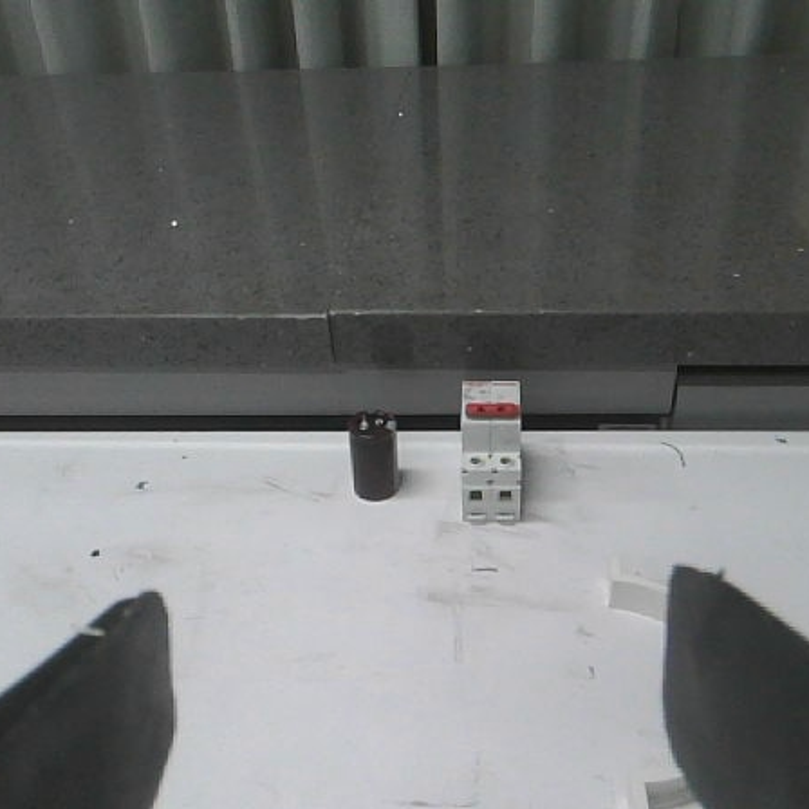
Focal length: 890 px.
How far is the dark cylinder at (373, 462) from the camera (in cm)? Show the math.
Actual size ≈ 5.6 cm
Edge pixels: (371, 412), (376, 499)
Apparent size = √((376 − 371)² + (499 − 412)²) = 87 px
Depth = focal length × actual size / apparent size = 890 × 5.6 / 87 = 57.3 cm
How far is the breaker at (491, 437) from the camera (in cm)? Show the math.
Actual size ≈ 8.4 cm
Edge pixels: (491, 381), (491, 520)
Apparent size = 520 − 381 = 139 px
Depth = focal length × actual size / apparent size = 890 × 8.4 / 139 = 53.8 cm
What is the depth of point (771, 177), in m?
0.72
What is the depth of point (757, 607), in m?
0.10
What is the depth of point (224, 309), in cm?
58.1
